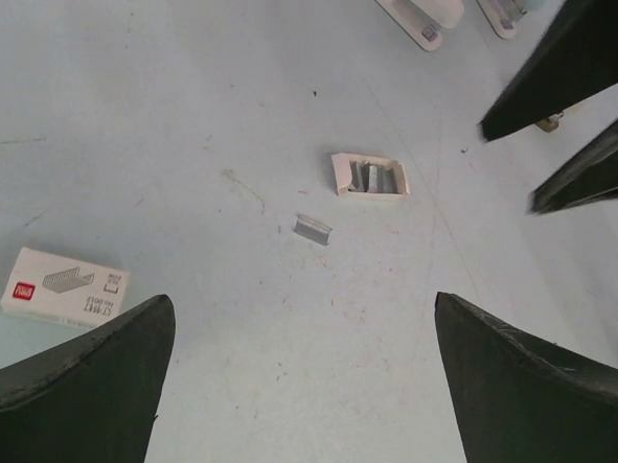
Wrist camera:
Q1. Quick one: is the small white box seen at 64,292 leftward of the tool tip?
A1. Yes

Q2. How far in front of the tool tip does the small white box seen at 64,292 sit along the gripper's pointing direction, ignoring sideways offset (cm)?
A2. Around 5.0 cm to go.

